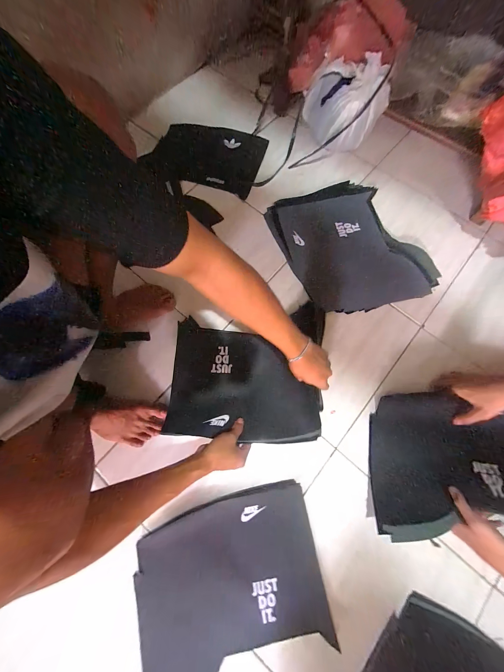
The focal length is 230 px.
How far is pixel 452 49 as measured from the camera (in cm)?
62.4

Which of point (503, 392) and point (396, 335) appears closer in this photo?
point (503, 392)

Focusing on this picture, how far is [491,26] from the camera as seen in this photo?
57.7 cm

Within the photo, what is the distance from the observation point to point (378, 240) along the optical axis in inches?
25.80

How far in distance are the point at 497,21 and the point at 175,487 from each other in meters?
1.276

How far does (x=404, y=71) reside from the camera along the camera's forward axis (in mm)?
666

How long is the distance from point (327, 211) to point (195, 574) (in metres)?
0.936

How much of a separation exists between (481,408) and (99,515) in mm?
720

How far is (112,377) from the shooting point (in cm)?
53.9

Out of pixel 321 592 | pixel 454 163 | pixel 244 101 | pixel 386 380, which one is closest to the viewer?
pixel 321 592

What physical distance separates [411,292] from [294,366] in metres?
0.435

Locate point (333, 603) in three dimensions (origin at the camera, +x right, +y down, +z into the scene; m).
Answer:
(0.161, 0.527, 0.453)

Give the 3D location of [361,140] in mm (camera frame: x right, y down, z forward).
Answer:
(337, -601, 709)

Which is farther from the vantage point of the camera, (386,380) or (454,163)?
(454,163)

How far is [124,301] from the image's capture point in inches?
23.08

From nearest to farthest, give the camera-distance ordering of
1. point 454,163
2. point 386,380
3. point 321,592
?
point 321,592, point 386,380, point 454,163

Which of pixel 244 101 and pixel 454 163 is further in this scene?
pixel 244 101

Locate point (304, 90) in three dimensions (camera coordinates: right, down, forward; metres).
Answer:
(0.170, -0.797, 0.746)

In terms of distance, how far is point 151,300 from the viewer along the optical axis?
1.996 feet

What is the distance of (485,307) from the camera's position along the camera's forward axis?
61.9cm

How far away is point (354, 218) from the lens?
26.33 inches

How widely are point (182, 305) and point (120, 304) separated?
9.39 inches

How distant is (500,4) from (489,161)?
1.234 feet
